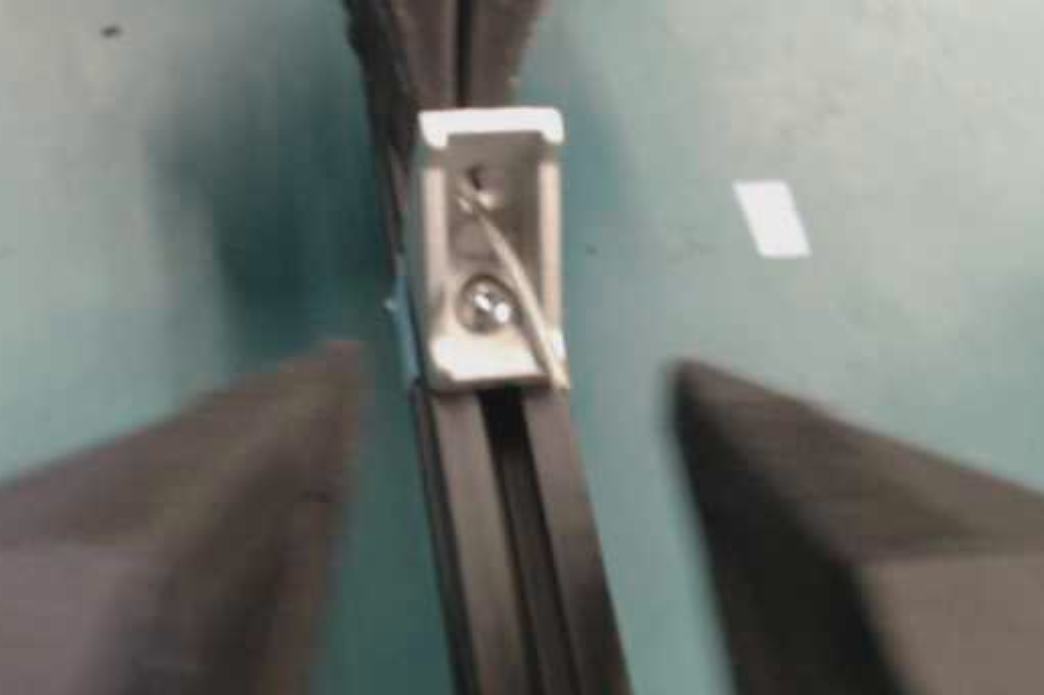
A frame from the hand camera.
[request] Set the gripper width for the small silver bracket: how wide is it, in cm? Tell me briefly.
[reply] Somewhere near 2.1 cm.
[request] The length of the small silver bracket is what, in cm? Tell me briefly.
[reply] 3.7 cm.
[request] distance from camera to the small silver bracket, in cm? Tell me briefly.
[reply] Depth: 18.3 cm.
